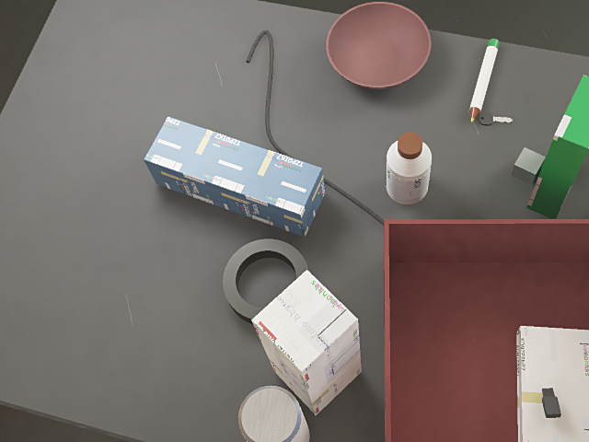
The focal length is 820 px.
The distance between the lens and the plug located at [550, 403] is 89.6 cm.
In this image, the depth of the box located at [236, 176] is roughly 102.6 cm.
The surface at [491, 149] has a depth from the camera of 108.6 cm.
The distance between the lens and the bottle located at [408, 169] is 98.9 cm.
